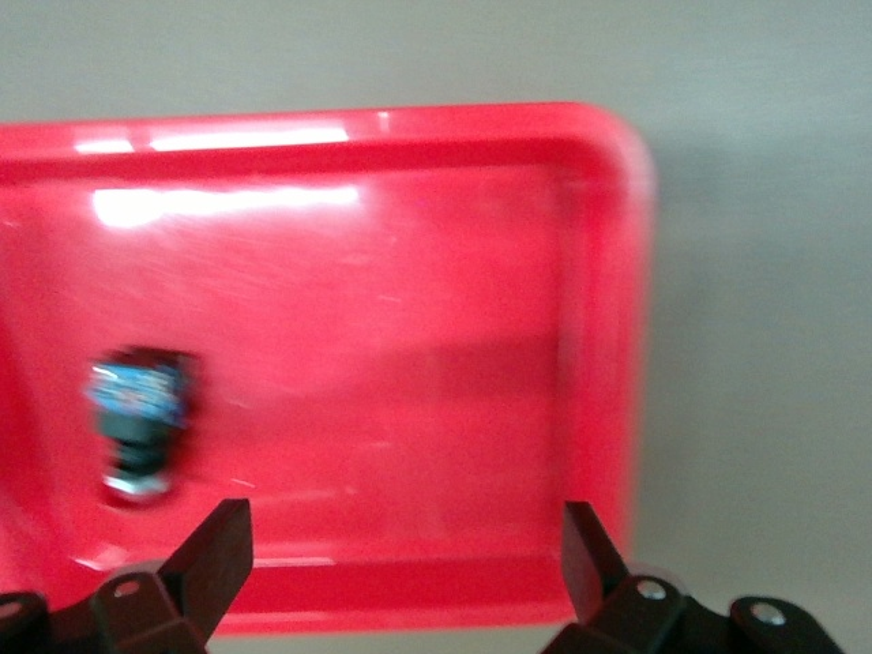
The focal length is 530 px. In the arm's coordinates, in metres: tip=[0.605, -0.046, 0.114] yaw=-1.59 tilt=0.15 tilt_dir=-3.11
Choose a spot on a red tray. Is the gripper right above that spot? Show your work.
Red tray: at (403, 289)
Going straight down, the gripper lands at: (418, 399)
Offset right in the picture ~ -0.005 m
Offset up in the picture ~ 0.059 m
Picture right, in the arm's axes = (cos(yaw), sin(yaw)) = (cos(-1.59), sin(-1.59)) = (-0.019, -1.000)
Picture up, in the arm's axes = (-sin(yaw), cos(yaw)) = (1.000, -0.019)
Move = offset right * picture right + offset up * picture up = -0.005 * (-0.019, -1.000) + 0.059 * (1.000, -0.019) = (0.059, 0.004) m
New position = tip + move = (0.605, -0.046) + (0.059, 0.004) = (0.664, -0.042) m
Length of the move = sqrt(0.059**2 + 0.004**2) = 0.059 m
Lined up (within 0.02 m)? 0.059 >= 0.02, so no
